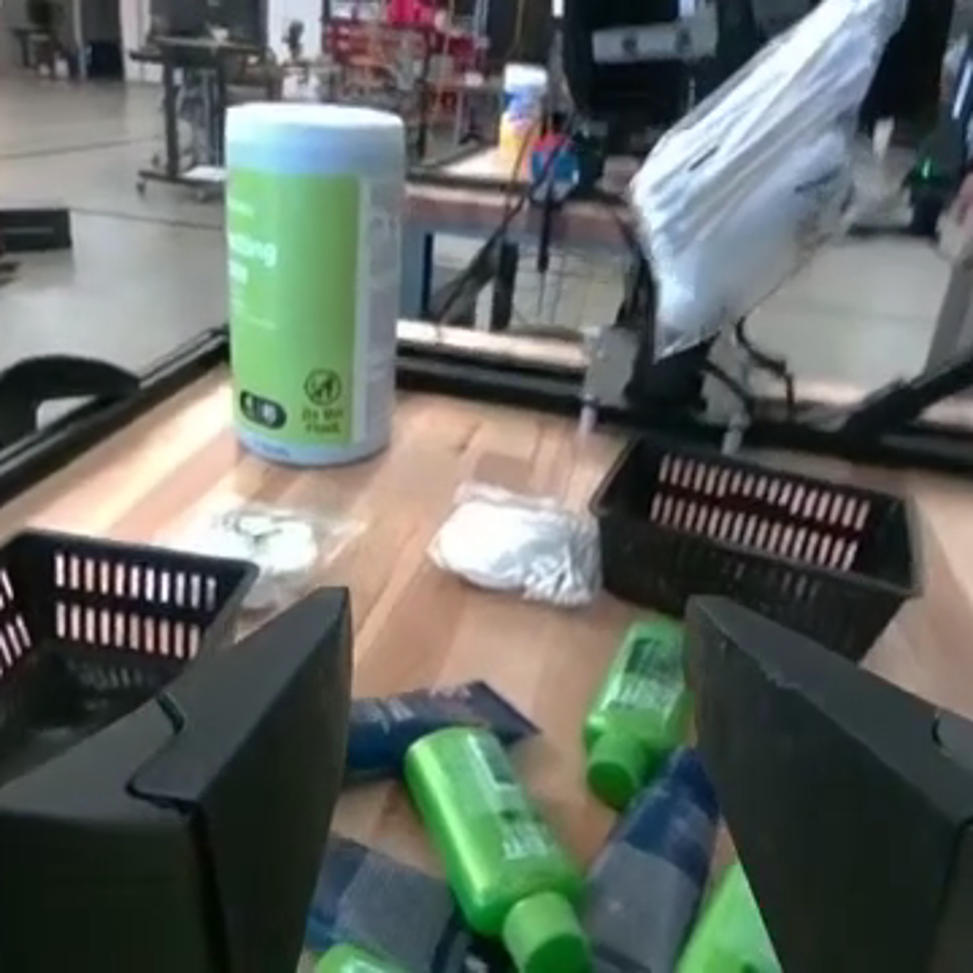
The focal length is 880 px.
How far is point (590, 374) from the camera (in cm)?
71.1
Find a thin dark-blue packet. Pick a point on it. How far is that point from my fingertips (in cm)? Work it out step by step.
Where the fingertips would meet: pixel (522, 648), depth ≈ 11.0 cm
Thin dark-blue packet: pixel (647, 874), depth ≈ 28.8 cm
Ahead = object depth - fingertip depth = 28.8 - 11.0 = 17.8 cm
Right of the fingertips ≈ 5.8 cm
Down from the fingertips ≈ 10.6 cm
Straight-line distance = √(ahead² + right² + down²) = √(17.8² + 5.8² + 10.6²) = 21.5 cm
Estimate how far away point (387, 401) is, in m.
0.604
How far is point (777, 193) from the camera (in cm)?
23.2
